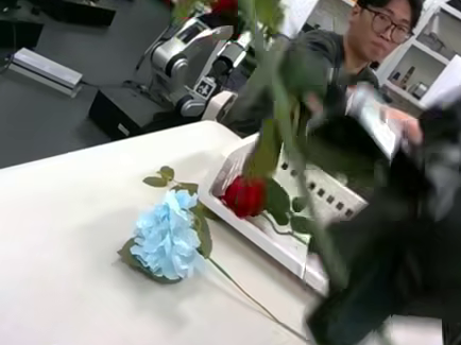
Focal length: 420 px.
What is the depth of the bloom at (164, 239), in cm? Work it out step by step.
True size ≈ 10.1 cm
Endpoints: (162, 202), (168, 278)
Size in pixels = √((168 − 162)² + (278 − 202)²) = 76 px
Depth = focal length × true size ÷ size in pixels = 420 × 10.1 ÷ 76 = 55.8 cm
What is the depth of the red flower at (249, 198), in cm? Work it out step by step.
True size ≈ 7.2 cm
Endpoints: (225, 195), (265, 200)
Size in pixels = √((265 − 225)² + (200 − 195)²) = 40 px
Depth = focal length × true size ÷ size in pixels = 420 × 7.2 ÷ 40 = 75.6 cm
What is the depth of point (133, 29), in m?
4.286
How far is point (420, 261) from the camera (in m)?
0.220
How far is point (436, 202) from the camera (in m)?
0.222
